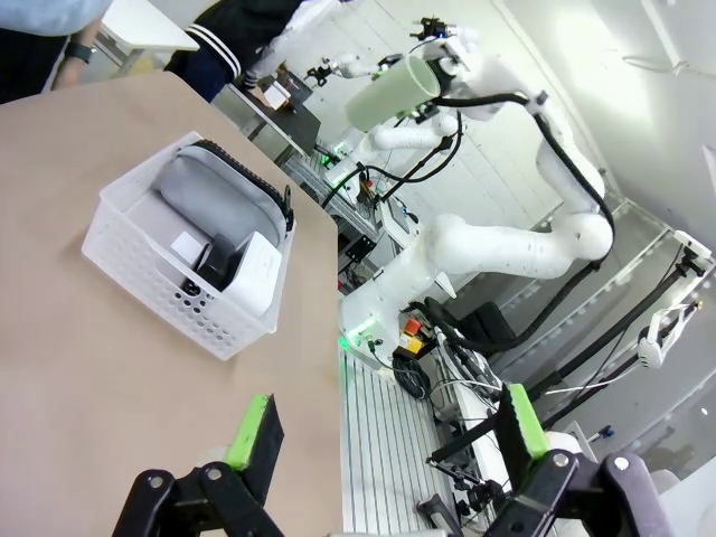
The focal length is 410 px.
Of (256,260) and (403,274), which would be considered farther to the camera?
(403,274)

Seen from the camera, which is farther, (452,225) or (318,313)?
(452,225)

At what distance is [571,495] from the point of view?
9.3cm

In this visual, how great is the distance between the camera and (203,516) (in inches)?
3.72

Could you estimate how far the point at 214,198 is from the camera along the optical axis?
52.9 centimetres

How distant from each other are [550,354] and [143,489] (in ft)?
13.186

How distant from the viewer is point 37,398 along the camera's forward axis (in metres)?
0.251

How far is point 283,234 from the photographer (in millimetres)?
561

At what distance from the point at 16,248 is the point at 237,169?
30.9 centimetres

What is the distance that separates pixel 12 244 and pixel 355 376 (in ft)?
2.533

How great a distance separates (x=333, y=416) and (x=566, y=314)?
3712 millimetres

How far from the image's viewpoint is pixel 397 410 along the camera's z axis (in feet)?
3.242

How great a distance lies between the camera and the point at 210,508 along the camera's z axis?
92mm

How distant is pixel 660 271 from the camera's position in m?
2.988

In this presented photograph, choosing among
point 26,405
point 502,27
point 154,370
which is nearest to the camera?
point 26,405

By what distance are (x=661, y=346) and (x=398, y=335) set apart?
1.109 m

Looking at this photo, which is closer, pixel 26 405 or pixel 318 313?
pixel 26 405

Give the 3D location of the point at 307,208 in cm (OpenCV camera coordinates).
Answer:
(-10.9, -17.9, 104.3)

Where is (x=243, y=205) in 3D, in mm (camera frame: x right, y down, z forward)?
(-145, -99, 537)

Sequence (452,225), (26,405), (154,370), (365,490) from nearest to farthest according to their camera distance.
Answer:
1. (26,405)
2. (154,370)
3. (365,490)
4. (452,225)

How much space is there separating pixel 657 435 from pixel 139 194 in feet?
11.132

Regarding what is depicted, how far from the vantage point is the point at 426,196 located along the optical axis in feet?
11.445

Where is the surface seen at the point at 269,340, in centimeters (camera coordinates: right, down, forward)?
(-11.0, 8.7, 54.7)
